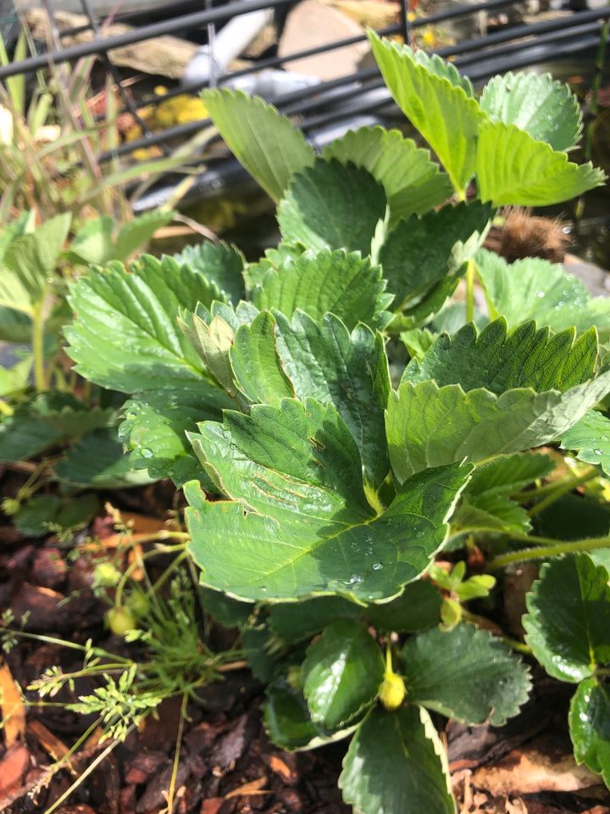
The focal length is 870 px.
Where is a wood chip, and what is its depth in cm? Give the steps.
Pixel: (535, 772)
Opposite edges: (472, 777), (596, 775)
Size in the image = sqrt((596 - 472)^2 + (777 - 775)^2) = 124 px
Real size: about 4.4 cm
Depth = focal length * real size / size in the image = 870 * 4.4 / 124 = 30.9 cm
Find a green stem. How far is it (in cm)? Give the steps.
Pixel: (38, 348)
Opposite edges: (37, 305), (40, 392)
Size in the image = sqrt((40 - 37)^2 + (392 - 305)^2) = 87 px
Real size: about 3.9 cm
Depth = focal length * real size / size in the image = 870 * 3.9 / 87 = 39.0 cm
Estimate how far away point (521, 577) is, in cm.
33.6
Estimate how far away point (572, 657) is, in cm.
29.6
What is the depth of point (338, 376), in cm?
26.9
